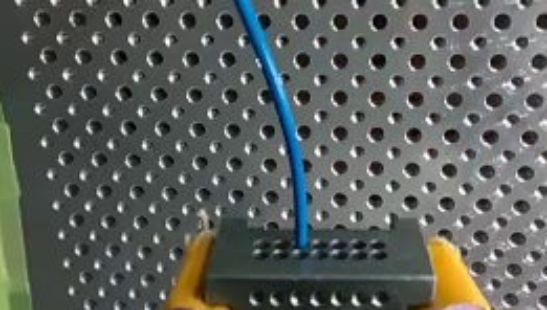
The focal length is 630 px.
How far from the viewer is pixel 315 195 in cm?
36.0

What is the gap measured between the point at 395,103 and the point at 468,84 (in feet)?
0.128

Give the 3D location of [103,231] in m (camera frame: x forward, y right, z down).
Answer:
(0.393, -0.104, 0.047)

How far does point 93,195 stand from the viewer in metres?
0.385

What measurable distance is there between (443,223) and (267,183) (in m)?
0.103

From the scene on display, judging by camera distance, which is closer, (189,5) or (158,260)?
(189,5)

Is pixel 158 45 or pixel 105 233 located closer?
pixel 158 45

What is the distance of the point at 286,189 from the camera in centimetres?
36.2

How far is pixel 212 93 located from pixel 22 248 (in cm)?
16.7

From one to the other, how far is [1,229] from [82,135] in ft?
0.296

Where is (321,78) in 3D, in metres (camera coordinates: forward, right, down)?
(0.339, 0.026, -0.041)

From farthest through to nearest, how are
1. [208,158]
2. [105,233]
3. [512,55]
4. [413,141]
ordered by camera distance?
[105,233] → [208,158] → [413,141] → [512,55]

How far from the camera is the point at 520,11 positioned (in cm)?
30.6

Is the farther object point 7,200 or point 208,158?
point 7,200

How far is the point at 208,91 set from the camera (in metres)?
0.349

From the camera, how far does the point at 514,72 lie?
31.7cm

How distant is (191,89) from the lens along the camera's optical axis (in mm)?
352

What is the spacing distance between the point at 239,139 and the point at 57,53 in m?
0.110

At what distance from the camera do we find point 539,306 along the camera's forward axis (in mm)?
363

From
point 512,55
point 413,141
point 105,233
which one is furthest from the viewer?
point 105,233

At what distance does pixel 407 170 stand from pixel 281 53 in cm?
9.6

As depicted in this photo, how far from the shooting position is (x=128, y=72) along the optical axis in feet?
1.156

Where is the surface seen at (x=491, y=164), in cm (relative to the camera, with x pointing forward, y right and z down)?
(33.6, 11.8, 0.5)
